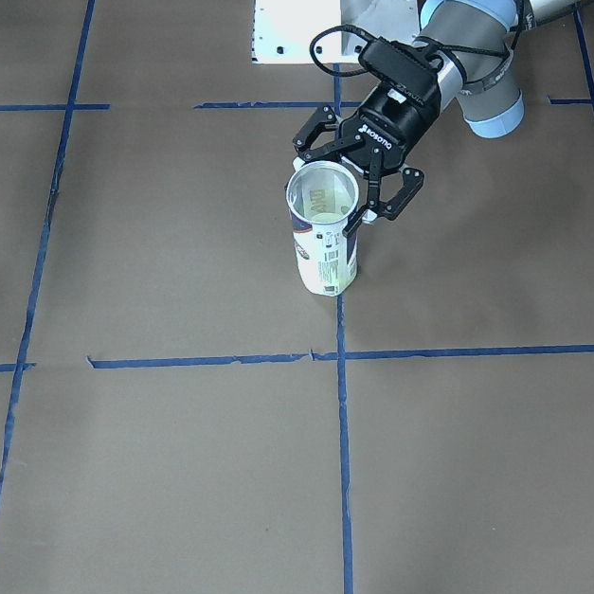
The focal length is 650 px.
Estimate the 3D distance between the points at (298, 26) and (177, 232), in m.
0.397
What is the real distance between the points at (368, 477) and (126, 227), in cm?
46.5
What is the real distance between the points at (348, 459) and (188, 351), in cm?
24.5
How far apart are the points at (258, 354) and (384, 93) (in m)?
0.361
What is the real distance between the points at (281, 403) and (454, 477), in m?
0.228
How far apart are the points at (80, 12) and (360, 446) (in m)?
0.820
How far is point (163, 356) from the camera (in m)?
0.824
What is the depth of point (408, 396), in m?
0.816
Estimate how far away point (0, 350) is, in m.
0.820
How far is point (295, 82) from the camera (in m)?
1.010
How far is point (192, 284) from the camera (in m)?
0.868
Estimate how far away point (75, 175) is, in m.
0.928
